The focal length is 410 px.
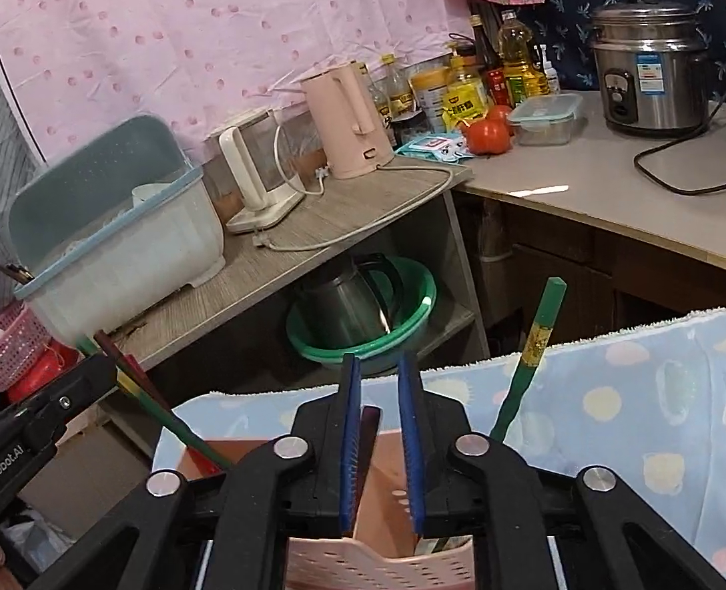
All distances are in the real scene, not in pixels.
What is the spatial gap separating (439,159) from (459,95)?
0.681ft

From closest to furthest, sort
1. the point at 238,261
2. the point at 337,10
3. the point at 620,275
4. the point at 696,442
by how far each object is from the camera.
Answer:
the point at 696,442 < the point at 620,275 < the point at 238,261 < the point at 337,10

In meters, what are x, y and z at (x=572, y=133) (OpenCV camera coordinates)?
(0.433, -0.328, 0.731)

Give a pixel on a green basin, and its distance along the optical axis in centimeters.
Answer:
(415, 324), 79.8 centimeters

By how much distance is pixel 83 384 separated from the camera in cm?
15.2

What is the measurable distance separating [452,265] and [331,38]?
0.627 metres

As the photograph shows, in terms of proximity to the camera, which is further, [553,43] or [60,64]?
[553,43]

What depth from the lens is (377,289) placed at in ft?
2.903

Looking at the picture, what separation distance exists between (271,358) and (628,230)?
0.862 metres

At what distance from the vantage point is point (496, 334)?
105.7 centimetres

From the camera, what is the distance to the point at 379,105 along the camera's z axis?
990 millimetres

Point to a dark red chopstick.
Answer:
(370, 427)

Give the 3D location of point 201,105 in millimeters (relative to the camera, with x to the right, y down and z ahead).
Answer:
(-355, -404, 783)

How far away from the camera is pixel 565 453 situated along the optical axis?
0.922 feet

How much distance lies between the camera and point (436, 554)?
0.609 feet

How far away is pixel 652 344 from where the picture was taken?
13.18 inches

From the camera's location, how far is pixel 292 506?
6.7 cm

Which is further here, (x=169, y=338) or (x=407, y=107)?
(x=407, y=107)

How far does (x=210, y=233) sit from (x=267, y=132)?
26.3 cm
